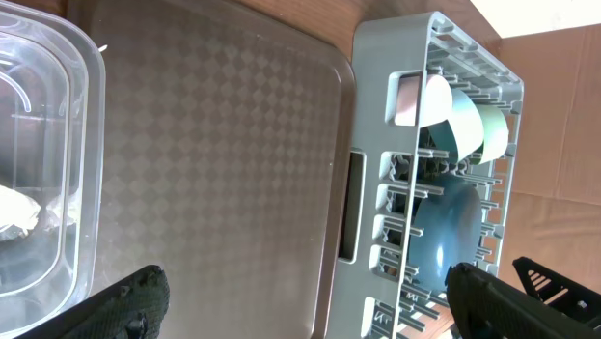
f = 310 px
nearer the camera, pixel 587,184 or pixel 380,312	pixel 380,312
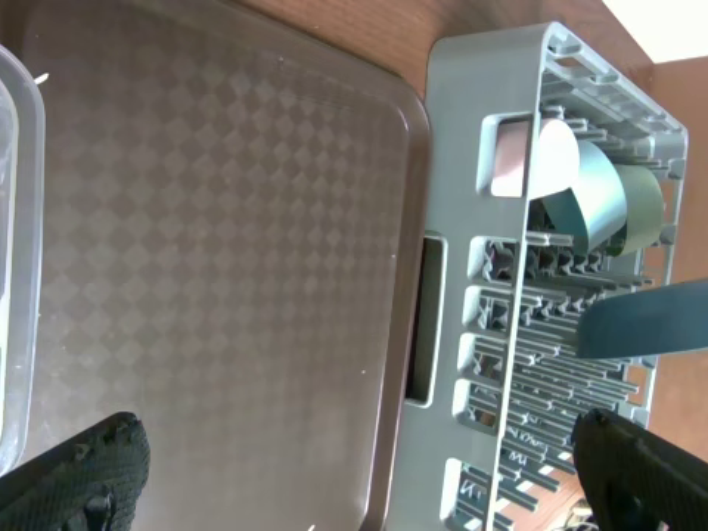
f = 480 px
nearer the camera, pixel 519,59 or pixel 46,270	pixel 46,270
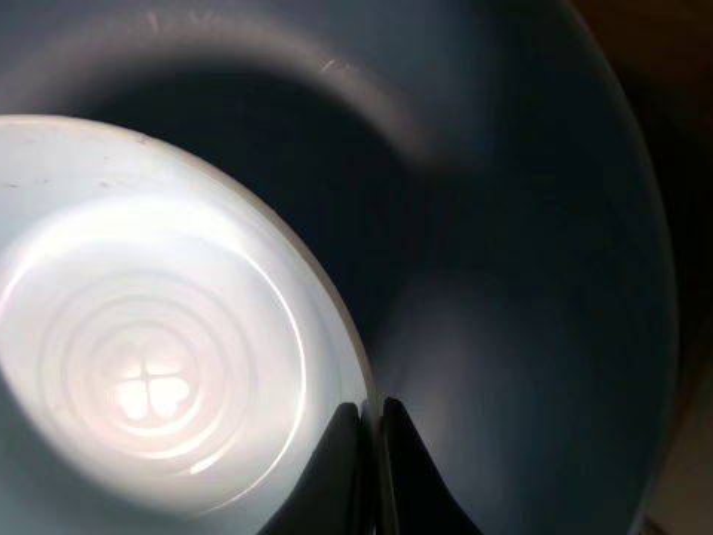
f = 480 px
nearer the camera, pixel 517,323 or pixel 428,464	pixel 428,464
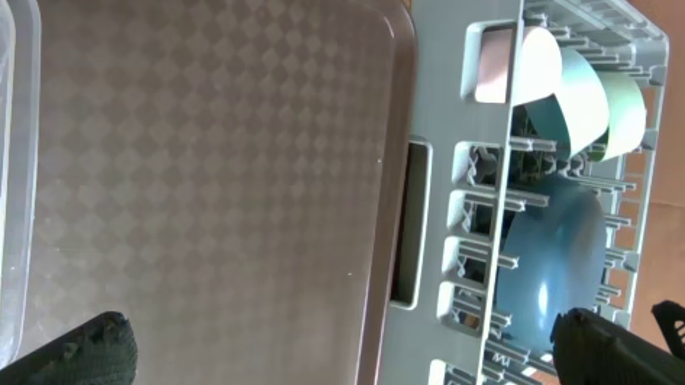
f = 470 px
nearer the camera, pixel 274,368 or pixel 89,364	pixel 89,364
